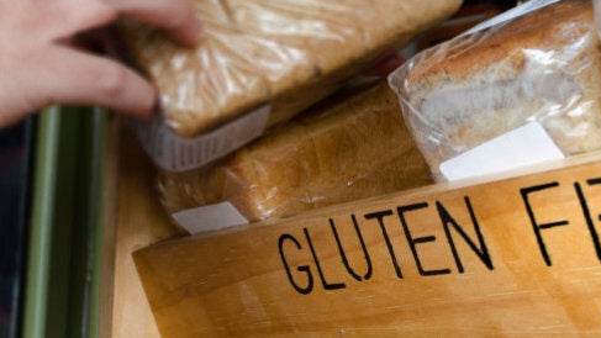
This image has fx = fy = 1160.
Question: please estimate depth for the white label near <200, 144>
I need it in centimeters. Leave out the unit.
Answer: 62.4

